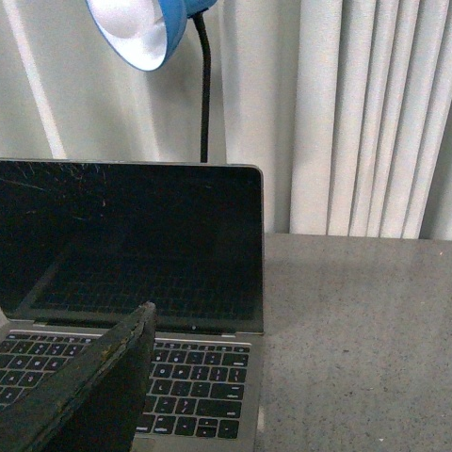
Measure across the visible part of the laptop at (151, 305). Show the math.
Real size ≈ 30.0 cm
Edges: (0, 305), (262, 305)
Apparent size = 262 − 0 = 262 px
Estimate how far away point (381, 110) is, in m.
0.507
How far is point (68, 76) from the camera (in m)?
0.526
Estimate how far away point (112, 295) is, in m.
0.402
